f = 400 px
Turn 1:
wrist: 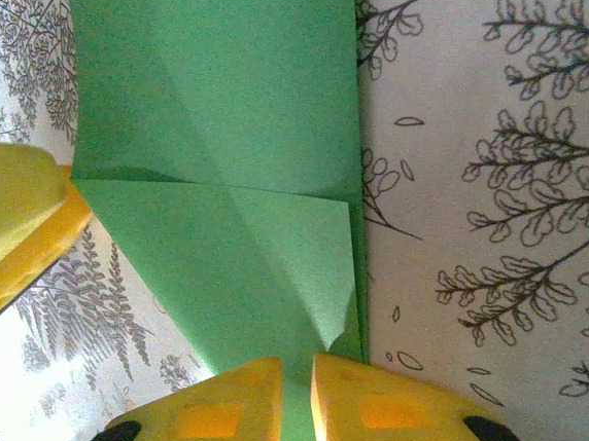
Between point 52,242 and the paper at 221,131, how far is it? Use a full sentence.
Taking depth into account, the paper at 221,131 and point 52,242 are 76 mm apart.
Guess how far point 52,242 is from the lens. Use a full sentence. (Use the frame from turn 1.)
From the look of it, point 52,242 is 127 mm from the camera.
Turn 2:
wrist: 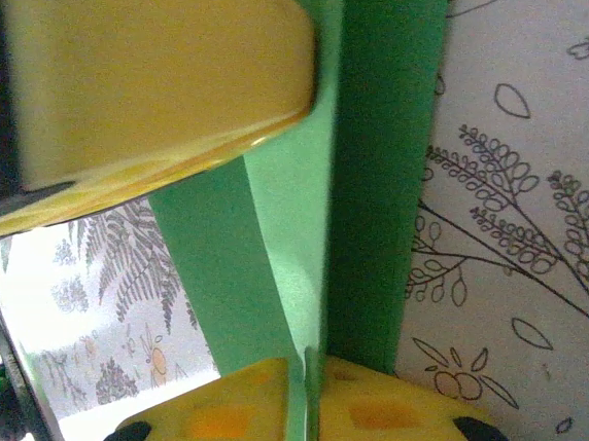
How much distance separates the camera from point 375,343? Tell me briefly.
Point 375,343 has a depth from the camera of 84 mm.
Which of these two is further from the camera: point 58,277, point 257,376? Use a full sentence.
Of point 58,277 and point 257,376, the camera is farther from point 58,277.
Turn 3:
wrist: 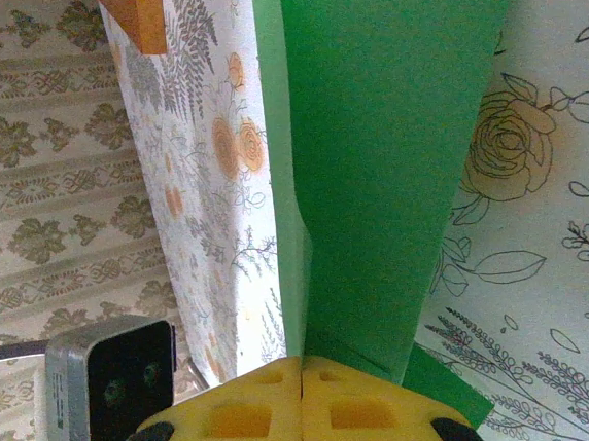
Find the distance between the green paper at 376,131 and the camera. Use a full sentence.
From the viewpoint of this photo, the green paper at 376,131 is 96 mm away.
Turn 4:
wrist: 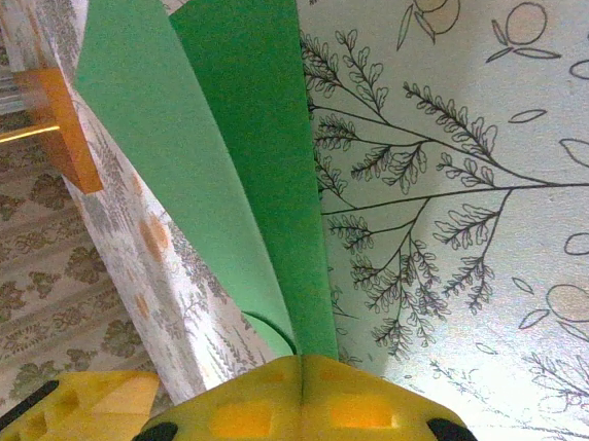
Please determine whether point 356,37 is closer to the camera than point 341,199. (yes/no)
Yes
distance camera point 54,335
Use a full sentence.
From the look of it, point 54,335 is 637 mm from the camera.
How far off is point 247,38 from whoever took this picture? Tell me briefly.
The image puts point 247,38 at a depth of 108 mm.
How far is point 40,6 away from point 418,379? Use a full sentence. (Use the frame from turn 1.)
In the real scene, point 40,6 and point 418,379 are separated by 158 mm, point to point.
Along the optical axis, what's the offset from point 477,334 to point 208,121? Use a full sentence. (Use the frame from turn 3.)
Behind point 477,334, at a greater camera distance, sits point 208,121, by 154 mm.
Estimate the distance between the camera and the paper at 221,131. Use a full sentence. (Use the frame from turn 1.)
The range from the camera to the paper at 221,131 is 91 mm.
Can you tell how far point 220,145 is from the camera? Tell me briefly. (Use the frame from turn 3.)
The camera depth at point 220,145 is 260 mm.
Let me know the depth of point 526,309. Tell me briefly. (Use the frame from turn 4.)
Point 526,309 is at a depth of 89 mm.
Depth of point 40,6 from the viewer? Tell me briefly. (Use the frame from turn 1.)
The camera sees point 40,6 at a depth of 132 mm.
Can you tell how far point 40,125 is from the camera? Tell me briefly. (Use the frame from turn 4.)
The depth of point 40,125 is 436 mm.
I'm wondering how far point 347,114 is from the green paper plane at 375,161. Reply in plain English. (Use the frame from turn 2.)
Straight-line distance, the green paper plane at 375,161 to point 347,114: 11 mm.
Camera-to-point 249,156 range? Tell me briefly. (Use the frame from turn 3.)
Measured from the camera, point 249,156 is 225 mm away.
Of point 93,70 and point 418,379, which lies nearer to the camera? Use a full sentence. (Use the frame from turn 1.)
Of point 93,70 and point 418,379, the lower depth value goes to point 418,379.
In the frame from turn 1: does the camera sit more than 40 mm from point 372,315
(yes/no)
Yes
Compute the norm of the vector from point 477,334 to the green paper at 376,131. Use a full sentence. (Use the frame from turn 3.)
The estimated distance from the green paper at 376,131 to point 477,334 is 67 mm.
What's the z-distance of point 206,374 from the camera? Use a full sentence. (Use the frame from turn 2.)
Seen from the camera, point 206,374 lies at a depth of 134 mm.
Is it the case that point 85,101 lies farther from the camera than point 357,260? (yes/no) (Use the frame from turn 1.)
Yes
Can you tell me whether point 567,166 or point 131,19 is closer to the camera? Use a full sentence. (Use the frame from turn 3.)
For point 567,166 versus point 131,19, closer to the camera is point 567,166.
